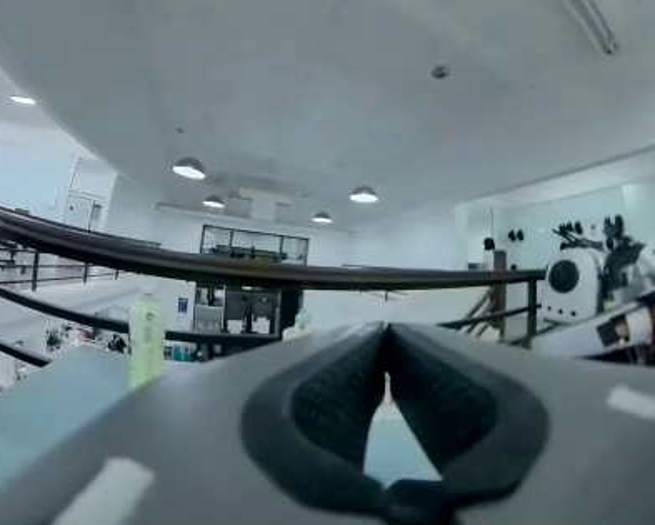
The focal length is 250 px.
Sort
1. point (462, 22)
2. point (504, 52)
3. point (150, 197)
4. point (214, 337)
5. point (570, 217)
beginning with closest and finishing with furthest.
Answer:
point (214, 337)
point (462, 22)
point (504, 52)
point (570, 217)
point (150, 197)

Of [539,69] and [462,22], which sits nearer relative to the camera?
[462,22]

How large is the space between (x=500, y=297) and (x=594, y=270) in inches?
92.70

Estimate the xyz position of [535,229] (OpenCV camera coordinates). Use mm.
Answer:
(4033, -454, 3866)

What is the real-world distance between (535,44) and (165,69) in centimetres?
508.9

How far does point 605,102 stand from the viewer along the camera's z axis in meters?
1.415

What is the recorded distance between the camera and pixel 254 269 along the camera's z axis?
75.0cm

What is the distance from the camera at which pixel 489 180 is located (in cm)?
318.7

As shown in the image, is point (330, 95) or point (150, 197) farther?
point (150, 197)

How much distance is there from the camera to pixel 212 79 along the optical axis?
3086 mm

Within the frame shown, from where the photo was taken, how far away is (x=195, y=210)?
21.673ft

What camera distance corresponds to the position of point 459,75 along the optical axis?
2.389 metres

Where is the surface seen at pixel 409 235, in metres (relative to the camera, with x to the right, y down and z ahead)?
(1.791, -0.550, 5.344)

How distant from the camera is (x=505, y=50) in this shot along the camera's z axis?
5.773 feet

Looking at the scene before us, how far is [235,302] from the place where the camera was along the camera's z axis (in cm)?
807.1

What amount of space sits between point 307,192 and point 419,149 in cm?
351.5

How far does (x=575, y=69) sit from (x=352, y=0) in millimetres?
3005

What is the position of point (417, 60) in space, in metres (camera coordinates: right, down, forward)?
(1.043, -2.474, 2.307)

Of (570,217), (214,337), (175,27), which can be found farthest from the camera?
(570,217)

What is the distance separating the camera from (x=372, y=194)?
440.6cm

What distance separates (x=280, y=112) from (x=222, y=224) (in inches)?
147.84

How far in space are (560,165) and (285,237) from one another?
628.0cm
